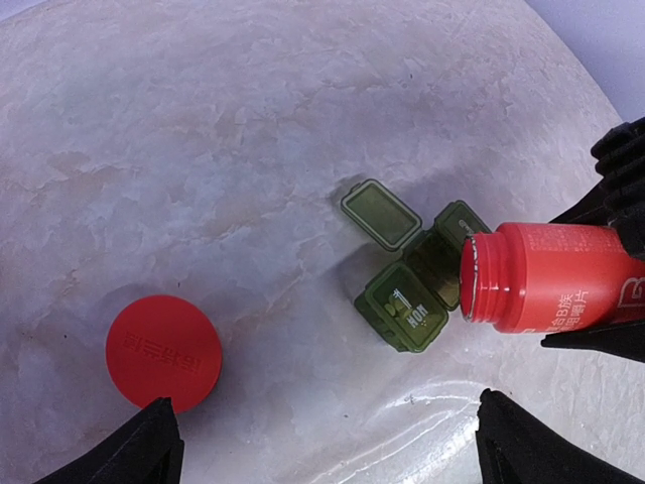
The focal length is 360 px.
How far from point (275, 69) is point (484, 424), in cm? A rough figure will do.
23 cm
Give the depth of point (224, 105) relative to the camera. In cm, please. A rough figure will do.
20 cm
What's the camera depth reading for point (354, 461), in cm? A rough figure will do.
15 cm
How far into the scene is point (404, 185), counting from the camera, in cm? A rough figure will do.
22 cm
